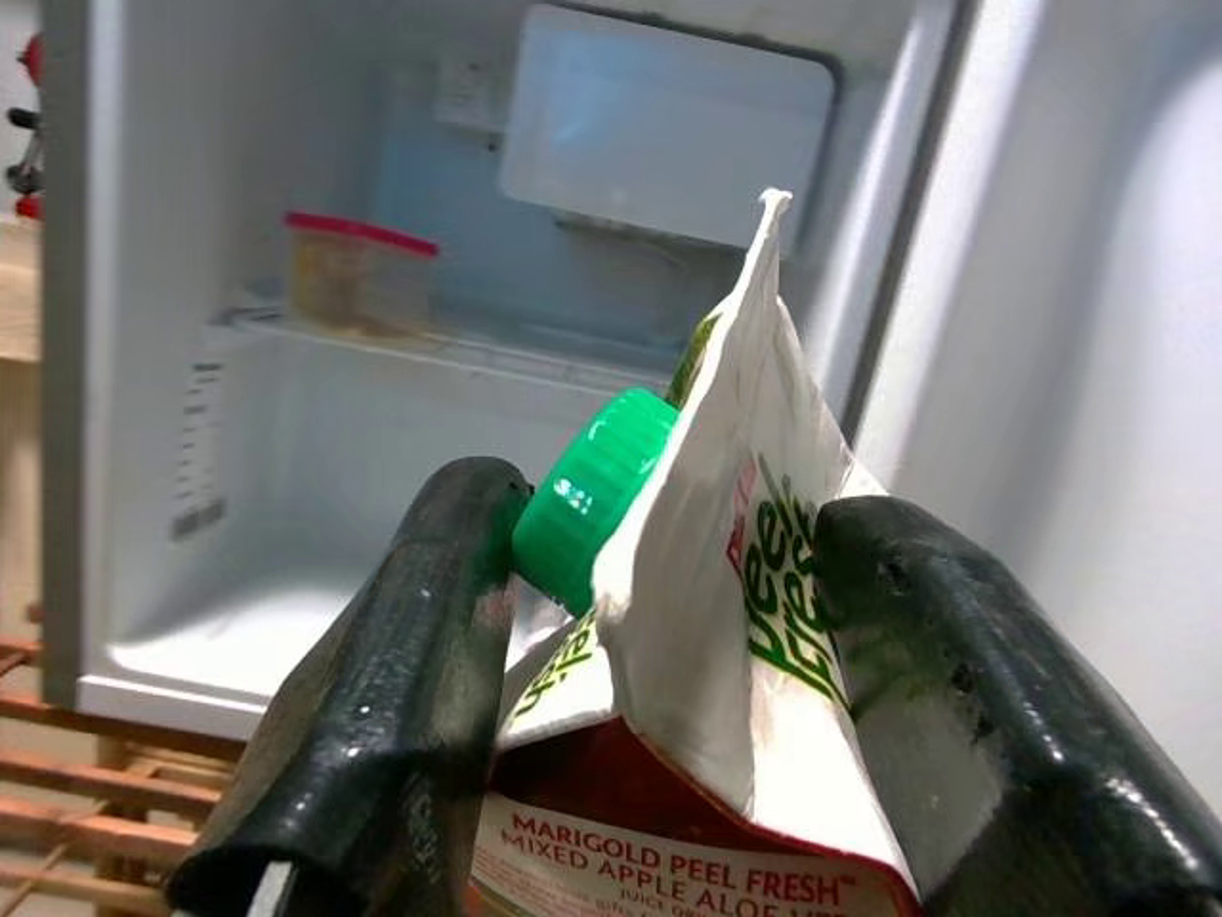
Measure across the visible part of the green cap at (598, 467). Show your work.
Actual span ≈ 2.7 cm
Opposite edges: (542, 590), (634, 390)
Span in pixels = √((634 - 542)² + (590 - 390)²) = 220 px
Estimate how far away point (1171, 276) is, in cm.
24.3
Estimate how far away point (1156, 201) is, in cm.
24.5
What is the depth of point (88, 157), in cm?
35.9
